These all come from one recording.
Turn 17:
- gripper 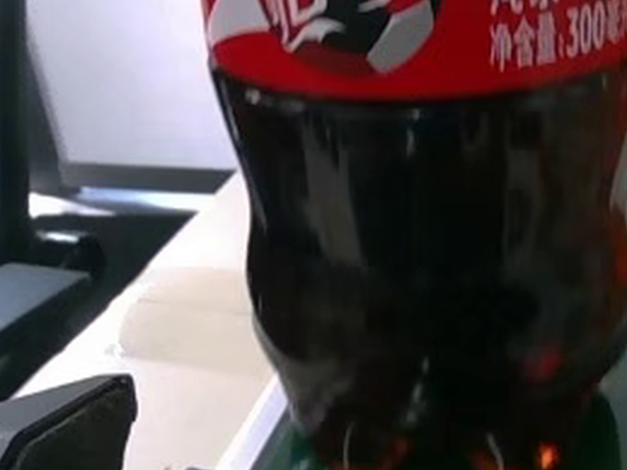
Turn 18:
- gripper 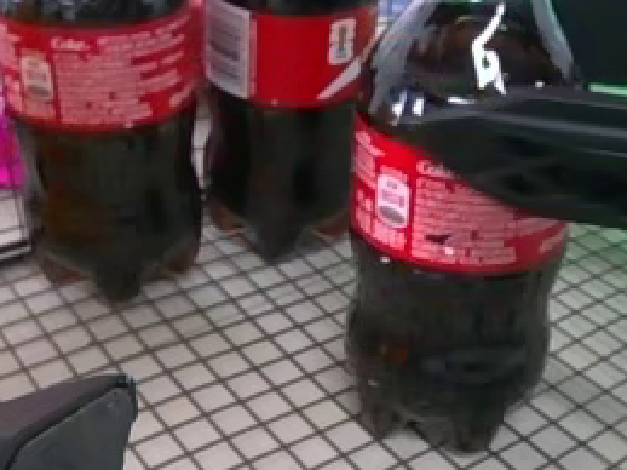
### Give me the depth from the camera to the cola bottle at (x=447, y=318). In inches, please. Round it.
approximately 10 in

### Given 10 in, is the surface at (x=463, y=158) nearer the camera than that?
yes

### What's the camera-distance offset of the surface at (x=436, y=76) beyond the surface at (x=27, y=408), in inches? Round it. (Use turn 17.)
approximately 1 in

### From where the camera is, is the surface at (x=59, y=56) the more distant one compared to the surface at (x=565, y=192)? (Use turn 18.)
yes

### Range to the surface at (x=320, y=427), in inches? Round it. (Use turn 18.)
approximately 12 in

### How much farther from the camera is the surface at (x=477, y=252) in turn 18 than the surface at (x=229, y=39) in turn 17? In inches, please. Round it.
5 in

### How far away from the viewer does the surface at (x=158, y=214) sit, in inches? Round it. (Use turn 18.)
approximately 13 in

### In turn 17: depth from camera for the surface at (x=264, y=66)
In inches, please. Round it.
approximately 5 in

